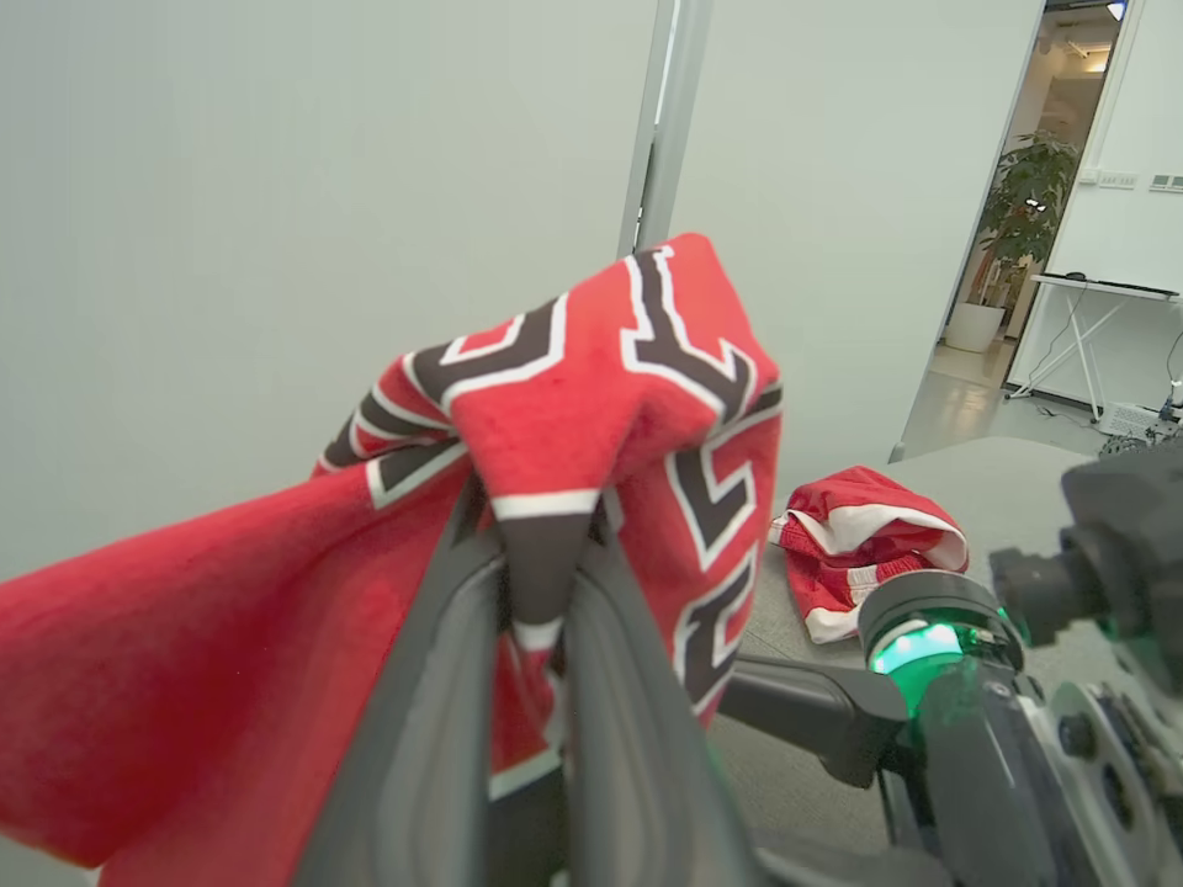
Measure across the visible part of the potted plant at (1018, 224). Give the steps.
True size ≈ 136.9 cm
Opposite edges: (977, 351), (1048, 132)
Apparent size = sqrt((1048 - 977)^2 + (351 - 132)^2) = 230 px
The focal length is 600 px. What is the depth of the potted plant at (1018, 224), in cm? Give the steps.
Depth = focal length * true size / apparent size = 600 * 136.9 / 230 = 357.1 cm
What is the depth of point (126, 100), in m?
0.43
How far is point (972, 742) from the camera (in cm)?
13.1
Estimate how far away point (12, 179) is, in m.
0.41
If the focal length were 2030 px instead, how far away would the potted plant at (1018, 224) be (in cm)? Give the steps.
Depth = focal length * true size / apparent size = 2030 * 136.9 / 230 = 1208.3 cm
